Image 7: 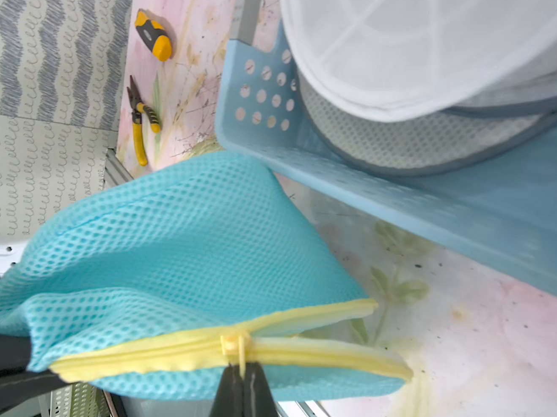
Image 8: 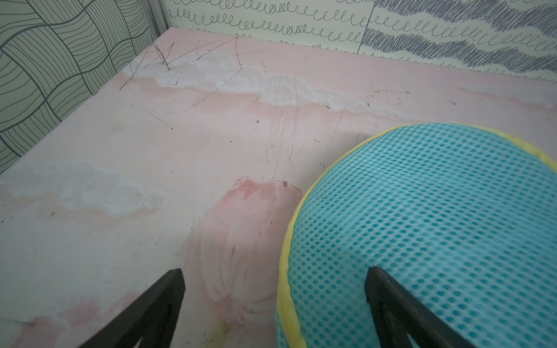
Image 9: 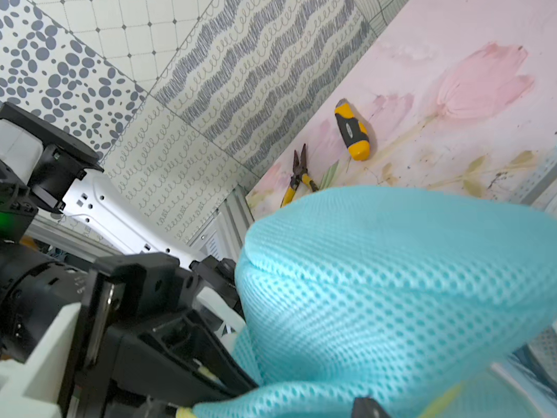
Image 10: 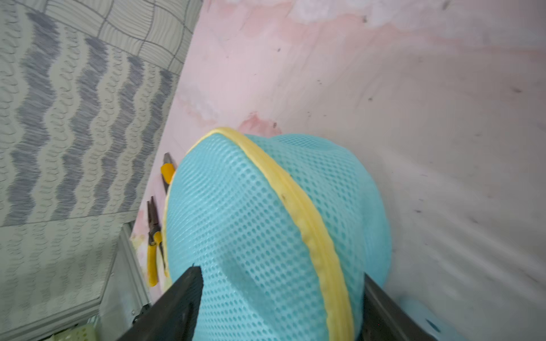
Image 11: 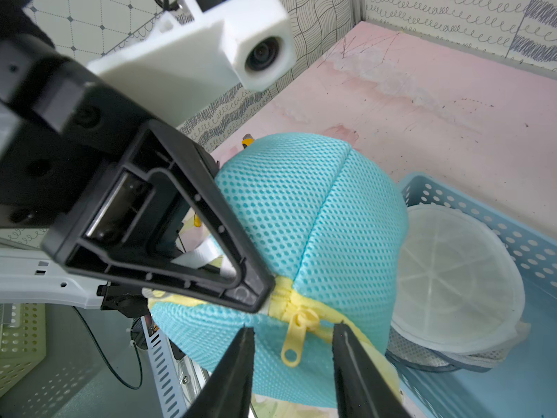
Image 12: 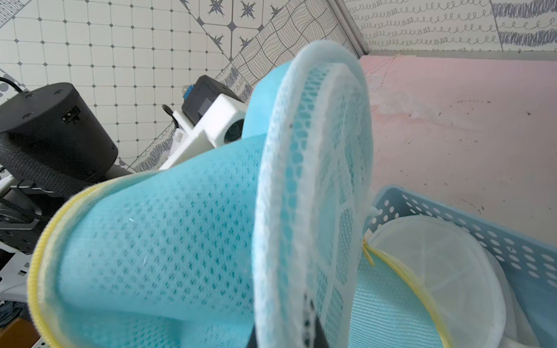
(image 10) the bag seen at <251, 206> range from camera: 91 millimeters.
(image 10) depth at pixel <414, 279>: 146 millimeters.
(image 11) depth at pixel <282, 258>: 104 millimeters.
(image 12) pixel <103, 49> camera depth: 585 millimeters.
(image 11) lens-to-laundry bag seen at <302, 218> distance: 112 millimeters.
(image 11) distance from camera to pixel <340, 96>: 542 millimeters.
